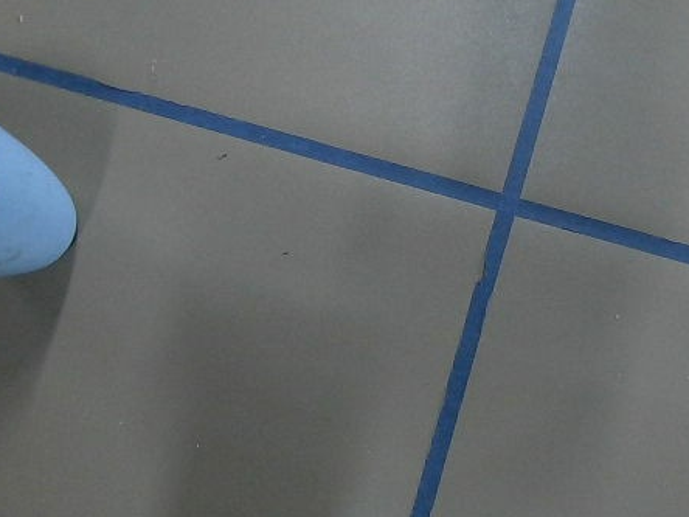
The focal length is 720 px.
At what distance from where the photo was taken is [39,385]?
15.78 inches

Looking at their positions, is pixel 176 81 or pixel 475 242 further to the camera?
pixel 176 81

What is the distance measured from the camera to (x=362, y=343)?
0.388 meters

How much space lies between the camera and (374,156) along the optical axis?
40.1cm

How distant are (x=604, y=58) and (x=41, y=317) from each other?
343 mm

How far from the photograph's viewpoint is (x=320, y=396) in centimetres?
38.7

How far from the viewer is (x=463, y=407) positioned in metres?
0.379

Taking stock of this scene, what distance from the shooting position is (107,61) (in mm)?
422

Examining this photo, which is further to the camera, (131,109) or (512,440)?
(131,109)

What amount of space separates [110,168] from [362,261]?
15.0cm

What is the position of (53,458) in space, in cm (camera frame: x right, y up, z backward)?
(-15.4, -10.7, -39.5)

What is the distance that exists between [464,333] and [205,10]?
23.5 cm

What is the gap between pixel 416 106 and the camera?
40.3 cm

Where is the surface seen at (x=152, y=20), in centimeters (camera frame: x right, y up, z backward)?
(-10.9, 13.5, -42.3)

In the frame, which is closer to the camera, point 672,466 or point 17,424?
point 672,466

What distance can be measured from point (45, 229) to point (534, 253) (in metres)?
0.250

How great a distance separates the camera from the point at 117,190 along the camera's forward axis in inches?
16.18

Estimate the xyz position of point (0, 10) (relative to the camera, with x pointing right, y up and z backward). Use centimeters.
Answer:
(-19.6, 14.2, -43.1)

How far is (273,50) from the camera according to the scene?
16.30 inches

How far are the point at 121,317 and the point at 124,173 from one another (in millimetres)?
80

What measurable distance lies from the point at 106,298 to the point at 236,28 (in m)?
0.168
